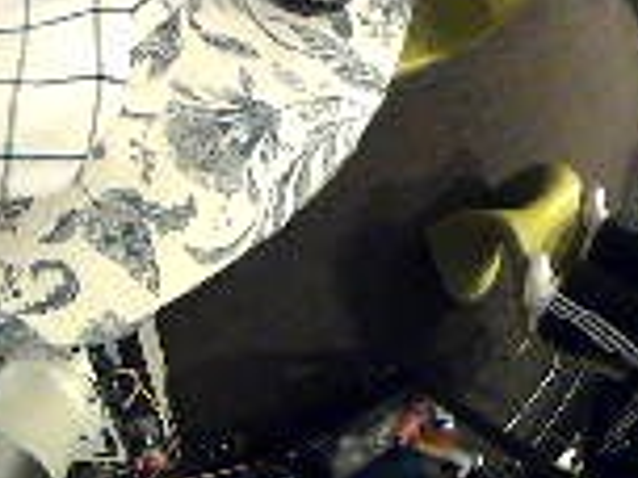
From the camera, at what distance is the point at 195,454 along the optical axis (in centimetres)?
113.3

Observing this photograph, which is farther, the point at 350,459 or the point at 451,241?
the point at 451,241

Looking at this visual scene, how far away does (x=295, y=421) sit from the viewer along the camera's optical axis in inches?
50.59

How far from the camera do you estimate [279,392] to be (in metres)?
1.23

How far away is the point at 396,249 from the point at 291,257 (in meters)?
0.47

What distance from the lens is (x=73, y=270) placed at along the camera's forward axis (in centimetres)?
19.9

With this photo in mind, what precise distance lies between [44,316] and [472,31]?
0.84 metres

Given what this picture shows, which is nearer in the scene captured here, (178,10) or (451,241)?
(178,10)

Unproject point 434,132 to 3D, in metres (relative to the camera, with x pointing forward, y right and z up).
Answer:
(1.353, 0.536, 0.467)

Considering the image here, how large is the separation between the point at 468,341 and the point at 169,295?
179.8cm

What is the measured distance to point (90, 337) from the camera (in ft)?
0.69

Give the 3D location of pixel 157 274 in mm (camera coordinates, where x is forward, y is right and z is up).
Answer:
(224, -122, -31)

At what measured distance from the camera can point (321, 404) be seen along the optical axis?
4.327ft

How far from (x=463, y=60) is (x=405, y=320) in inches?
51.26

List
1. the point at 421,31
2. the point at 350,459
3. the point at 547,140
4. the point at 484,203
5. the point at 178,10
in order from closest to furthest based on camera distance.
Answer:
the point at 178,10 < the point at 421,31 < the point at 350,459 < the point at 484,203 < the point at 547,140

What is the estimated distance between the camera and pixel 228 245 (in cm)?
24.2

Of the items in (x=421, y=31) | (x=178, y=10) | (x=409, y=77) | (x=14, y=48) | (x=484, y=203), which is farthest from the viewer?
(x=484, y=203)

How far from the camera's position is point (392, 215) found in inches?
52.06

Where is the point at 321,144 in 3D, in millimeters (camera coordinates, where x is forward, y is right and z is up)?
(258, 3, 79)

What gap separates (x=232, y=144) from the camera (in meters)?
0.23

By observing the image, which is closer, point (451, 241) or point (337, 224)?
point (337, 224)

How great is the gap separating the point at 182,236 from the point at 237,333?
38.80 inches

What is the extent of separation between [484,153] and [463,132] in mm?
181
